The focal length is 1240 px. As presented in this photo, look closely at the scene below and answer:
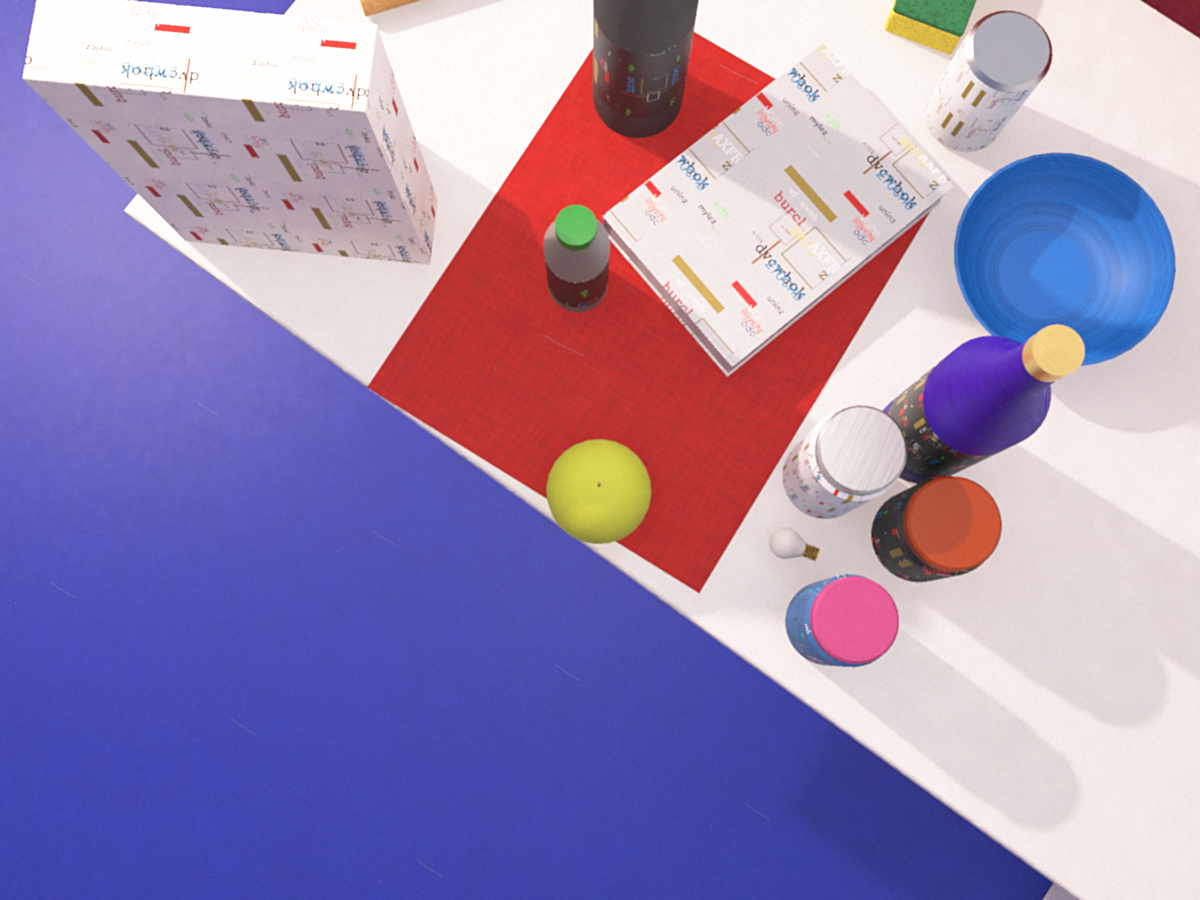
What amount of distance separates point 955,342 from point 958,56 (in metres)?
0.225

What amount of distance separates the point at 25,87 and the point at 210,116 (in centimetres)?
135.2

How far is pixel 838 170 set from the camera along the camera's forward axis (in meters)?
1.004

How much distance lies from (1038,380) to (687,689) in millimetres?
1113

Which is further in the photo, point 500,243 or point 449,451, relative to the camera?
point 449,451

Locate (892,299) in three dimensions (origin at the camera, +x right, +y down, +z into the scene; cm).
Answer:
(24.2, -12.4, 102.6)

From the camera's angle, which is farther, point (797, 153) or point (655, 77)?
point (797, 153)

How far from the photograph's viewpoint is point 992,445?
817 millimetres

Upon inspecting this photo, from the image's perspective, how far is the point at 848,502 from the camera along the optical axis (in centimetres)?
88.1

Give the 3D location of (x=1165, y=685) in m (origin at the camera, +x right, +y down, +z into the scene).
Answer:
(0.445, 0.185, 0.978)

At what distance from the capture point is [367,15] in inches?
41.40

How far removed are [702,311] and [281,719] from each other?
1.057 metres

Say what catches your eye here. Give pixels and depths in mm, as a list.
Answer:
- jar (936, 529): 885 mm

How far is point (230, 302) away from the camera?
72.85 inches

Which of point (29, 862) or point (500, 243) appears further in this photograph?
point (29, 862)

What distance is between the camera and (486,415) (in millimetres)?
1007

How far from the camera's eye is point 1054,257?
1028 millimetres

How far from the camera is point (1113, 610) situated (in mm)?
987
